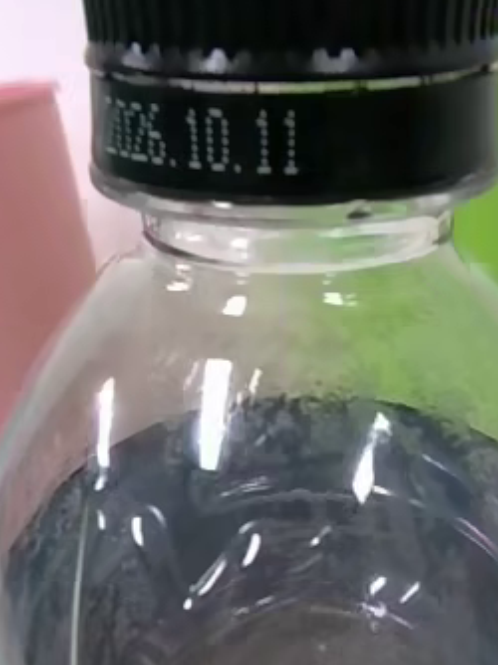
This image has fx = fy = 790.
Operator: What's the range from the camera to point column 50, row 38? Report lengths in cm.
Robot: 49
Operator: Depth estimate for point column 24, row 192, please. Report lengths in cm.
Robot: 33
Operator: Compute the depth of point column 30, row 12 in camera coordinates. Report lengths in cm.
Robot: 49
